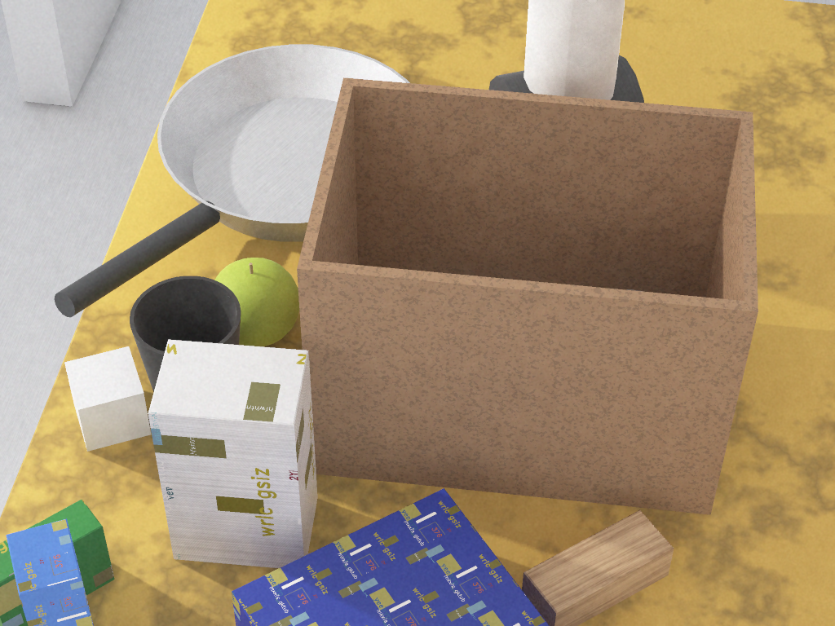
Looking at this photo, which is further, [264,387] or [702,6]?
[702,6]

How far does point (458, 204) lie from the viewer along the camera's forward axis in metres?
1.277

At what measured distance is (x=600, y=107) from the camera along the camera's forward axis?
3.902 feet

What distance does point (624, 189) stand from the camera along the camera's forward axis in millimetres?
1245

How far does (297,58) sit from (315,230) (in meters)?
0.460

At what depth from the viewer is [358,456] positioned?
47.75 inches

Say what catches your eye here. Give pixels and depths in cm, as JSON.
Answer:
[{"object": "pan", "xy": [241, 152], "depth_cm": 147.7}, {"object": "block", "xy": [598, 571], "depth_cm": 113.4}]

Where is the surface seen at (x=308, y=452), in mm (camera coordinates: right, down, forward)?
(-76, 98, 1142)

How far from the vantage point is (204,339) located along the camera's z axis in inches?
49.72

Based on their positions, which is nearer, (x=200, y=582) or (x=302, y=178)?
(x=200, y=582)

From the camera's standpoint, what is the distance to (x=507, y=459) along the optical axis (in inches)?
46.98

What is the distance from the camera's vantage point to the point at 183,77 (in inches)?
61.27

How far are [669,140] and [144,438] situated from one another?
0.457m

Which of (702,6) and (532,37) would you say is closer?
(532,37)

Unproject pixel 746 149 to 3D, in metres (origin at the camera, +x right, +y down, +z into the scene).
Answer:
(0.233, -0.116, 1.159)

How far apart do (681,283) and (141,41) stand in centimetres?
182.6

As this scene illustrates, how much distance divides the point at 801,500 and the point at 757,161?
0.380 metres

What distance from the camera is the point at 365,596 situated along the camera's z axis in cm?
109.1
